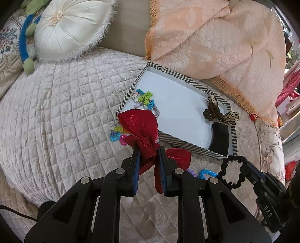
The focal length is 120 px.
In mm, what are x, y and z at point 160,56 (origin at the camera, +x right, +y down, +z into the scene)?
(42, -247, 374)

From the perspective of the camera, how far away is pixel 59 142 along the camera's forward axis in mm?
187

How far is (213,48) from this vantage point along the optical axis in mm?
303

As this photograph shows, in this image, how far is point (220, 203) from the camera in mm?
43

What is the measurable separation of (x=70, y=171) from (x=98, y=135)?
3.77 inches

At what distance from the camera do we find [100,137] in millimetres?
220

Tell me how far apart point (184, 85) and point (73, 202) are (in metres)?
0.40

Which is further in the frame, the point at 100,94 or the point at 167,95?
the point at 167,95

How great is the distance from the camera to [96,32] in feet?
0.88

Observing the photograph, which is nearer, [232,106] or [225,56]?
[225,56]

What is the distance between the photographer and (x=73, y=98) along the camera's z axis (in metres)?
0.25

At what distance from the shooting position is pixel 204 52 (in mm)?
323

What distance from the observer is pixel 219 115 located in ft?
0.97

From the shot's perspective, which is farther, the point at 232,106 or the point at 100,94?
the point at 232,106

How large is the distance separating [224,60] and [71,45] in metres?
0.53

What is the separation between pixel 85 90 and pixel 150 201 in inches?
11.93

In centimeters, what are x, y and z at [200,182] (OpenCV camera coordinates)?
(3.7, 4.3, 6.9)
